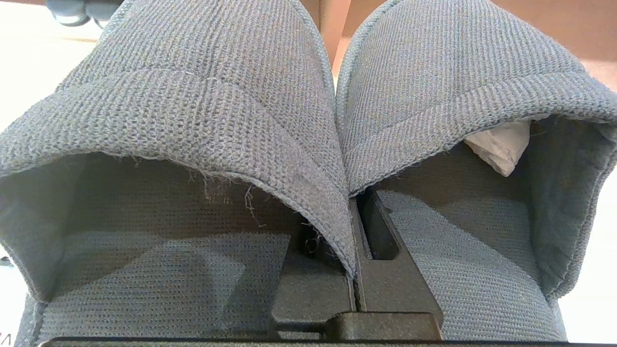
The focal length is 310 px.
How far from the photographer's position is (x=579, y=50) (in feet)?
3.00

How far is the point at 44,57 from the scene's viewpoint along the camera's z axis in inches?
28.60

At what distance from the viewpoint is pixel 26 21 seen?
667 millimetres

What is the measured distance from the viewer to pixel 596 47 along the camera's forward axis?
92.3 cm

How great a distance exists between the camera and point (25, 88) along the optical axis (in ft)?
2.29
